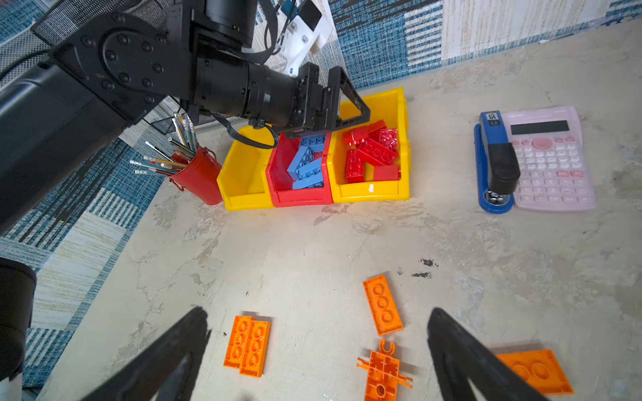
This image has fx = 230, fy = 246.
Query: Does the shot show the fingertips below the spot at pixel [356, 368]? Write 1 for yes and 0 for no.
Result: 0.
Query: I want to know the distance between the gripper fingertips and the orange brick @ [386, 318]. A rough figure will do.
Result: 9 inches.
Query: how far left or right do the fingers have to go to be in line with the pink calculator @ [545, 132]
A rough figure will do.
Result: 13 inches right.
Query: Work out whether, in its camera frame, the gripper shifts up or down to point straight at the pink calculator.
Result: Up.
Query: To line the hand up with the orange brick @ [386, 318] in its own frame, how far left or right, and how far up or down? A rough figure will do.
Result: 4 inches right, then 7 inches down.
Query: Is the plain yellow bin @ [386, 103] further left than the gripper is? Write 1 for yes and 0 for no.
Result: 0
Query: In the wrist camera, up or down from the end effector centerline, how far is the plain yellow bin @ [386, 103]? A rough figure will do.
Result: 2 inches up.
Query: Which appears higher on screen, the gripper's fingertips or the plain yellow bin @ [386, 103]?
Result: The plain yellow bin @ [386, 103].
